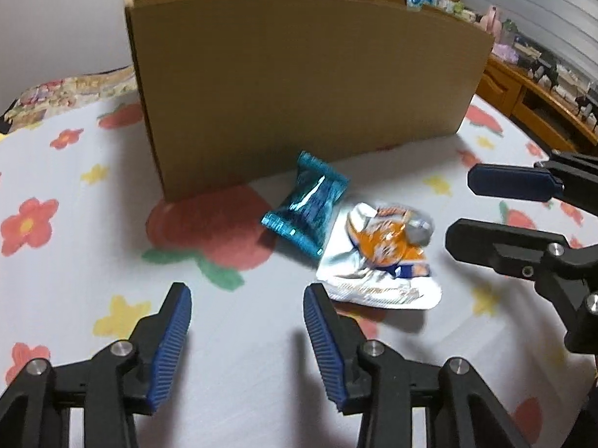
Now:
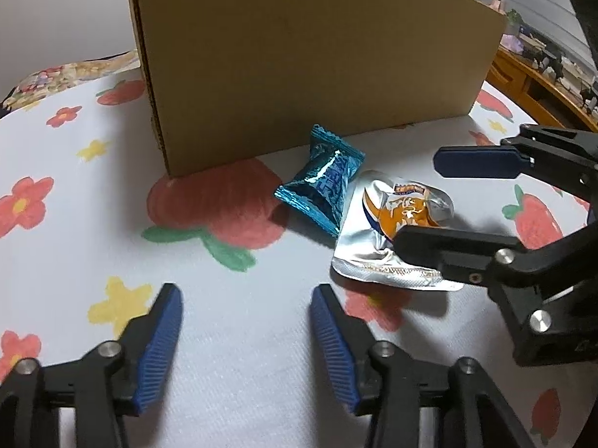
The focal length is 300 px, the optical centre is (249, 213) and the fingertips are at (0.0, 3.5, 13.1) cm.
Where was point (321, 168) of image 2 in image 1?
[307, 194]
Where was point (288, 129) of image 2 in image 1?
[276, 154]
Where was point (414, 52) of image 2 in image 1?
[400, 78]
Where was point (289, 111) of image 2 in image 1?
[277, 137]
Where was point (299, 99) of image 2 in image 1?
[285, 128]
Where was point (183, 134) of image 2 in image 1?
[178, 160]
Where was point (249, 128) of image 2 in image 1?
[239, 156]
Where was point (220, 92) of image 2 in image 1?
[211, 125]
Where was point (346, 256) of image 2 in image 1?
[327, 277]
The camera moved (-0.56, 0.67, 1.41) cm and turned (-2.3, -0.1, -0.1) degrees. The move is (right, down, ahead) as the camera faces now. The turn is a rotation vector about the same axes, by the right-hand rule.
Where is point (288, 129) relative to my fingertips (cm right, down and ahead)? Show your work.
Same point in image 1: (276, 154)
Lens distortion: too large to triangulate
Estimated depth ≈ 17.4 cm
Right of the camera ≈ 2.3 cm
Down from the camera ≈ -5.1 cm
From the fingertips = (right, down, depth) - fingertips = (2.3, -5.1, 17.4) - (0.0, 3.5, 13.1) = (2.3, -8.6, 4.3) cm
Would the fingertips close on that exact spot? no
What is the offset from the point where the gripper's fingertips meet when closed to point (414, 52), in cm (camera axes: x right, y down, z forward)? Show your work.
Same point in image 1: (400, 78)
Lens distortion: too large to triangulate
Estimated depth ≈ 15.4 cm
Right of the camera ≈ 10.9 cm
Down from the camera ≈ -10.6 cm
From the fingertips = (right, down, depth) - fingertips = (10.9, -10.6, 15.4) - (0.0, 3.5, 13.1) = (10.9, -14.1, 2.3) cm
Would the fingertips close on that exact spot? no
